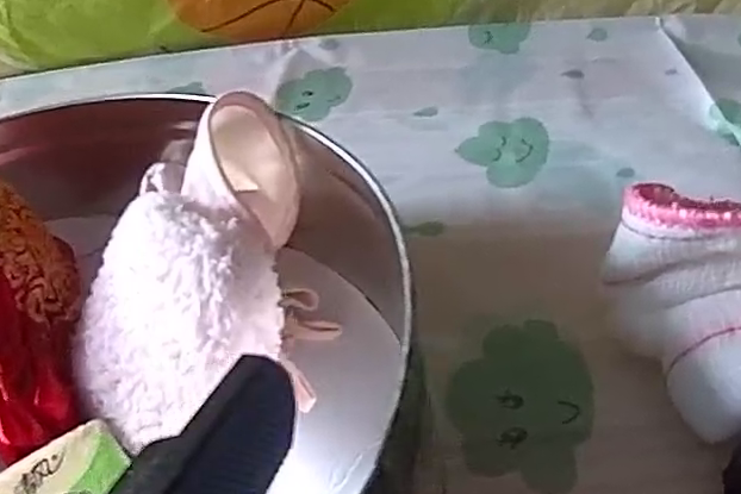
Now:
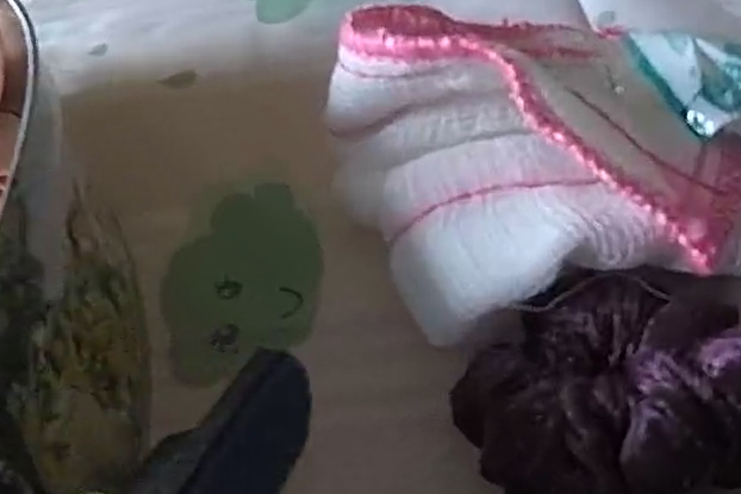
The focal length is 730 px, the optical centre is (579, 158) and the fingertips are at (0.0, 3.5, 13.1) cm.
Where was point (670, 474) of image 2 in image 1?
out of view
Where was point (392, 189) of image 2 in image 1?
[675, 324]
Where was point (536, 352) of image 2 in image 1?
out of view
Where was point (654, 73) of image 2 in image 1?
out of view
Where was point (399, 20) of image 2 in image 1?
[657, 195]
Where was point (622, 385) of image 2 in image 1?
out of view
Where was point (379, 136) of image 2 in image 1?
[650, 284]
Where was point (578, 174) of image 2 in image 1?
out of view
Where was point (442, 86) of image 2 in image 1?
[712, 248]
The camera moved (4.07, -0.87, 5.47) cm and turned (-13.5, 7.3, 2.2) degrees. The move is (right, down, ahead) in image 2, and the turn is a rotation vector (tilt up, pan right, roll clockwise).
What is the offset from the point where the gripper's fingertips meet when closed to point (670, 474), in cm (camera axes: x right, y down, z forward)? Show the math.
In image 1: out of view, so can't triangulate
Depth by eye ≈ 11.3 cm
Right of the camera ≈ 1.5 cm
Down from the camera ≈ 5.3 cm
Offset = (right, down, depth) − fingertips = (1.5, 5.3, 11.3) − (0.0, 3.5, 13.1) = (1.5, 1.8, -1.8) cm
Between the fingers? maybe
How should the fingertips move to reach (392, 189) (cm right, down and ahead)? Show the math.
In image 1: (675, 324)
Lens distortion: small
Corrected for the turn = (675, 324) rotated by (13.5, -7.3, -2.2) degrees = (583, 146)
Disparity in x = 583 − 392 = 191 px
Pixels from centre = 583 − 579 = 4 px
Depth = (focal length × move right − pixels from centre × move ahead) / disparity = (730 × 4.07 − 4 × 5.47) / 191 = (2971.1 − 21.88) / 191 = 2949.22 / 191 = 15.4 cm
Right of the camera = (x − centre x) × depth / focal length = (392 − 579) × 15.4 / 730 = -3.9 cm
Down from the camera = (y − centre y) × depth / focal length = (189 − 158) × 15.4 / 730 = 0.7 cm
Offset = (right, down, depth) − fingertips = (-3.9, 0.7, 15.4) − (0.0, 3.5, 13.1) = (-3.9, -2.8, 2.3) cm
Between the fingers? no
